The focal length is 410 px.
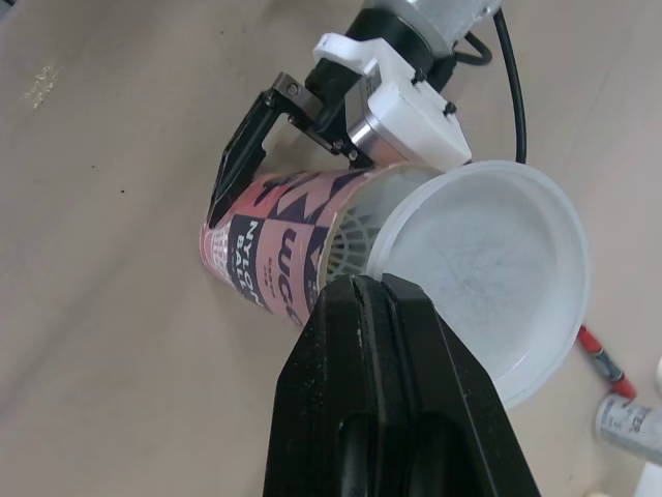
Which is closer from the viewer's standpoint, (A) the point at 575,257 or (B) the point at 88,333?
(A) the point at 575,257

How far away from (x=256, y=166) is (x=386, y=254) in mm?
105

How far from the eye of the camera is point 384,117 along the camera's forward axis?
0.464ft

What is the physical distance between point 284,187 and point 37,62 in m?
0.15

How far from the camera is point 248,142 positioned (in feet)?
0.60

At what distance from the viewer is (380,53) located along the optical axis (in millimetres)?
155

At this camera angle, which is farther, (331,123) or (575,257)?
(331,123)

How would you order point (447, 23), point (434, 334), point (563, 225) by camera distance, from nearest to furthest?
1. point (434, 334)
2. point (563, 225)
3. point (447, 23)

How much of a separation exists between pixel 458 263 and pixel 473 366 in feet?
0.19

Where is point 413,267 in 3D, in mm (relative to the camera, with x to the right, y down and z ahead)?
(23, 5, 115)

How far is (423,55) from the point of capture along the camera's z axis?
18.5cm

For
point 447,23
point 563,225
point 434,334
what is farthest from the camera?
point 447,23

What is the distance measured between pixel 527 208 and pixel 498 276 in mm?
21

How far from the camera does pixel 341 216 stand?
0.365 feet

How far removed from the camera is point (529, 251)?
0.12 metres

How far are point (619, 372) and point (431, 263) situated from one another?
1.281 feet

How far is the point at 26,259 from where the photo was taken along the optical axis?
0.21m

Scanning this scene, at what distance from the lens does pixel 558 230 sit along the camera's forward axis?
11.6 centimetres

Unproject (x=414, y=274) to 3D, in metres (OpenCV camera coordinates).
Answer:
(0.023, 0.007, 0.115)

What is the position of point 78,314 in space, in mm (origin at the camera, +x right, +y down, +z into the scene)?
(-140, 35, 220)

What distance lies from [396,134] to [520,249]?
0.06 m

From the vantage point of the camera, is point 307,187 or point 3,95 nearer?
point 307,187

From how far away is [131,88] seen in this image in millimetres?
221
